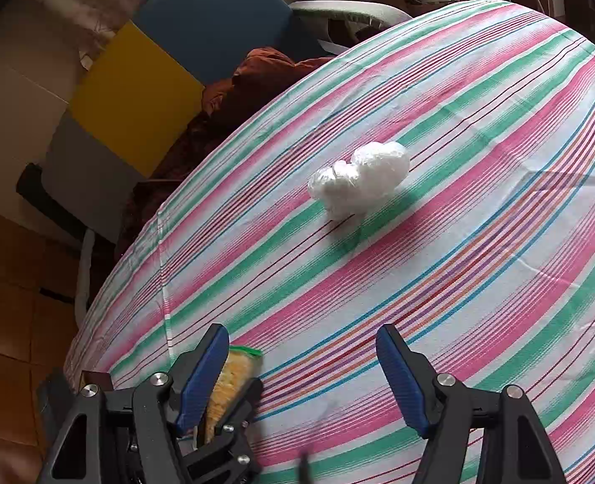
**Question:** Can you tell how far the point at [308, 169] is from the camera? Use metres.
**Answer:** roughly 0.232 m

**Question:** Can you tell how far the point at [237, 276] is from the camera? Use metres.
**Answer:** roughly 0.228 m

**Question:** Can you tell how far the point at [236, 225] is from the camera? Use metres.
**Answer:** roughly 0.255 m

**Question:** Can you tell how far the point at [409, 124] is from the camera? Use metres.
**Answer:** roughly 0.195 m

